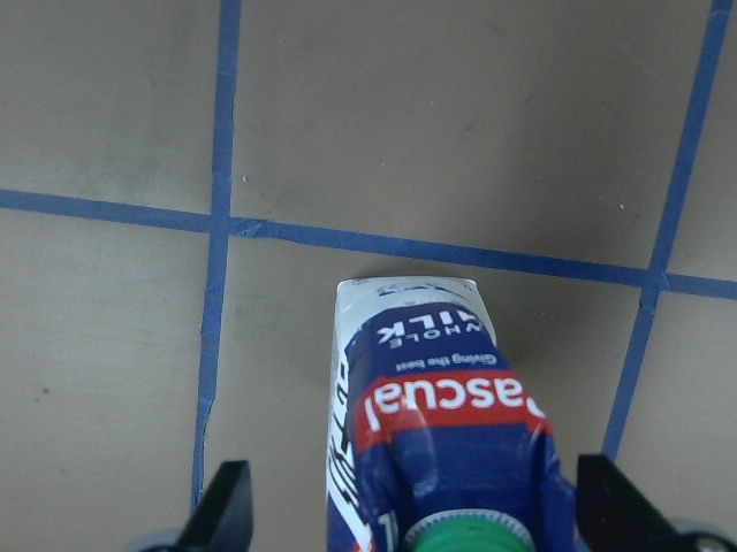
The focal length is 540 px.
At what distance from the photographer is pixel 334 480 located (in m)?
0.192

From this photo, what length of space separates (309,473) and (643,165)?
0.254 m

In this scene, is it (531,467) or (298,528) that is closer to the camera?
(531,467)

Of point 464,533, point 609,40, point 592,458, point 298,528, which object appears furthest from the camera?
point 298,528

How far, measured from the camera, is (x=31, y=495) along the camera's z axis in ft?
1.065

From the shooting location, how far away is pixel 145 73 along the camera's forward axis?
0.877 ft

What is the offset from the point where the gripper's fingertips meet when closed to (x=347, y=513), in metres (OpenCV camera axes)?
(-0.020, 0.022, 0.019)

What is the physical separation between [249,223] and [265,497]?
0.547 feet

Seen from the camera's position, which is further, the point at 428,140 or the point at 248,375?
the point at 248,375

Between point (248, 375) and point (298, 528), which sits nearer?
point (248, 375)

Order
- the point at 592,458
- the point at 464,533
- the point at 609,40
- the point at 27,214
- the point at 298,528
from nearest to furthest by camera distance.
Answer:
the point at 464,533 < the point at 592,458 < the point at 609,40 < the point at 27,214 < the point at 298,528

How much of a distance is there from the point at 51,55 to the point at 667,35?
1.003ft

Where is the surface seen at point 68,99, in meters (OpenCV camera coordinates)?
(-0.153, -0.090, 0.270)

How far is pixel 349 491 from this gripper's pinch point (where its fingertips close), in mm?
32

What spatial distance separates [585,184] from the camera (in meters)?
0.280

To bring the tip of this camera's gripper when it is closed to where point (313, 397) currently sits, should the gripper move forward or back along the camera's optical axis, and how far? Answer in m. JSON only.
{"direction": "forward", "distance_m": 0.148}

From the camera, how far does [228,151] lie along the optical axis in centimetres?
27.6

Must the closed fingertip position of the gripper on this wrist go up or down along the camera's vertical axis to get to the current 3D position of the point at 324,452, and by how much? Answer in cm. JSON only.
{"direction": "down", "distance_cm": 4.7}

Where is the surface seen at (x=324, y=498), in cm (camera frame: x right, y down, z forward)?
(-2.8, 13.5, 32.4)

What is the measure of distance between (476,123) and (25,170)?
0.772ft

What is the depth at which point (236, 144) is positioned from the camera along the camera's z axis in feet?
0.904

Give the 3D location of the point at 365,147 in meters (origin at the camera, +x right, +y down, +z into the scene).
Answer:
(-0.003, -0.066, 0.276)

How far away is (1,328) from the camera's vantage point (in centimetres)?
29.9

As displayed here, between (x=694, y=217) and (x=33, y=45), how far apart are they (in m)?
0.350

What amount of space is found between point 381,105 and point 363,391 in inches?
6.87

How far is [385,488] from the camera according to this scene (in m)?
0.120

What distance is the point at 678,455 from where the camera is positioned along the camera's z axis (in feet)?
1.039
